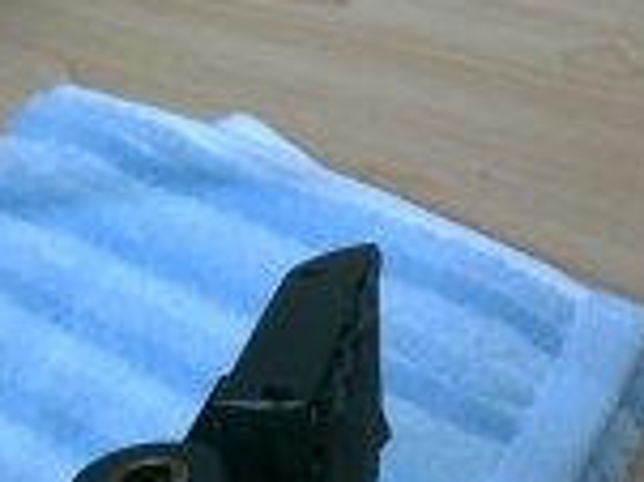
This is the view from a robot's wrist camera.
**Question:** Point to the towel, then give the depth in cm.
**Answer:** (117, 330), 18 cm

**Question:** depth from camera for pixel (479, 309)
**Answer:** Around 16 cm.

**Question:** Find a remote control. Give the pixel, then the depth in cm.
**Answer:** Can't see any remote control.

